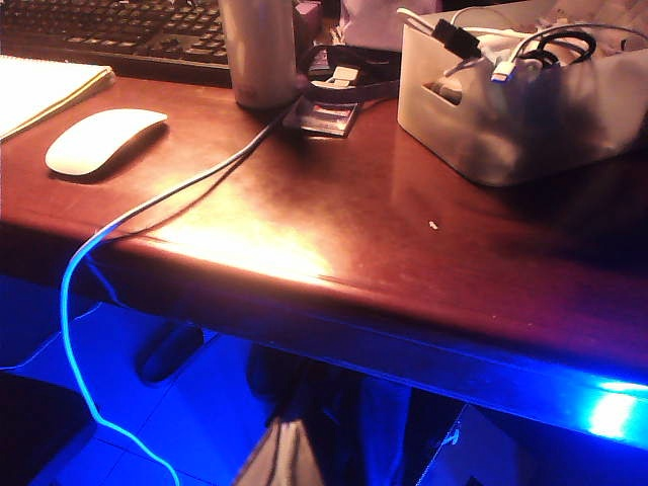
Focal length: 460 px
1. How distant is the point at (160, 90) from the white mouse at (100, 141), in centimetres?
13.9 cm
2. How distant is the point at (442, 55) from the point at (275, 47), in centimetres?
16.9 cm
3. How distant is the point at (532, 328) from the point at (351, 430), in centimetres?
52.9 cm
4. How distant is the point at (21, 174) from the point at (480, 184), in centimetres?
36.4 cm
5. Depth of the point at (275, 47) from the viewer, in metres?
0.431 m
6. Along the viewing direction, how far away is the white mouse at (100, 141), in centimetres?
39.2 cm
